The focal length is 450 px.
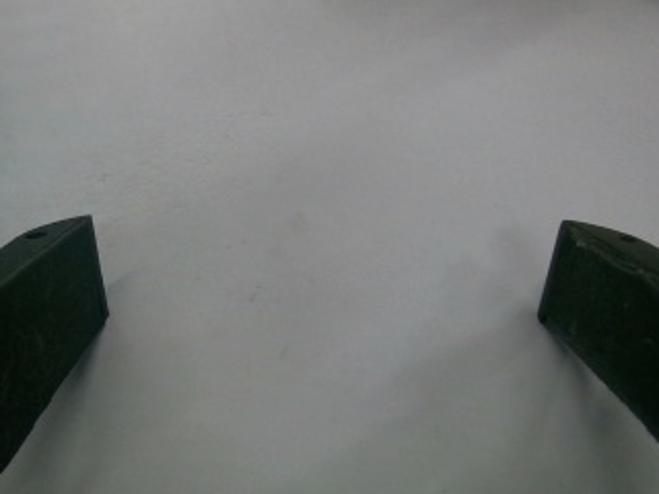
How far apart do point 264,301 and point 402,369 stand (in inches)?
1.28

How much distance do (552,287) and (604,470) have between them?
3.5 centimetres

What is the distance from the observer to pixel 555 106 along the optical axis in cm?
14.1

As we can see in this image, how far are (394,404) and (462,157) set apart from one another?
0.071 meters

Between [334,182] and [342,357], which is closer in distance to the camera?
[342,357]

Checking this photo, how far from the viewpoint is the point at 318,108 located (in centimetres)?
13.2

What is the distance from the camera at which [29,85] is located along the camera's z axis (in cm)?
12.8

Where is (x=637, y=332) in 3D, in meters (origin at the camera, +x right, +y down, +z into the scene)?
(0.046, 0.013, 0.070)

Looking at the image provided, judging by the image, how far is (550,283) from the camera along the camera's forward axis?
8.9 cm

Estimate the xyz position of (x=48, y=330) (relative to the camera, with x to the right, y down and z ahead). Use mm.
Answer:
(-44, 13, 66)

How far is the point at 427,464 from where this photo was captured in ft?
0.277

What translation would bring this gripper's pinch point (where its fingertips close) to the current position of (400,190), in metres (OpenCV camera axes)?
(0.017, -0.017, 0.006)

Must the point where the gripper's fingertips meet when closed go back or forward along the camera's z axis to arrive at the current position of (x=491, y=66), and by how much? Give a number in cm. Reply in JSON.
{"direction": "forward", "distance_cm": 3.6}

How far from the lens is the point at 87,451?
7.9cm

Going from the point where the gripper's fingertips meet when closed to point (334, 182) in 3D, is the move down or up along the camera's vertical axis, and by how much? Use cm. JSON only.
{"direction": "up", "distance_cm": 1.9}

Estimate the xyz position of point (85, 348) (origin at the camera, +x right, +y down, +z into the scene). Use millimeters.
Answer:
(-46, 19, 81)

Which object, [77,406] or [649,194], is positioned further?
[649,194]

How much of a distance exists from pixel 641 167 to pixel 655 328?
0.268 ft

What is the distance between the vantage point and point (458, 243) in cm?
11.1

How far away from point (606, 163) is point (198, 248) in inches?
4.45

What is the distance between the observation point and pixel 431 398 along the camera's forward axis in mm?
91

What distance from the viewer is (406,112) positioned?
0.134 metres

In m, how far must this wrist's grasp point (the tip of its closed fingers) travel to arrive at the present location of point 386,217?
0.016

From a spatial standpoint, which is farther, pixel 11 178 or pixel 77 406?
pixel 11 178

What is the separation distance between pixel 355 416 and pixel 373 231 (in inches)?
1.72
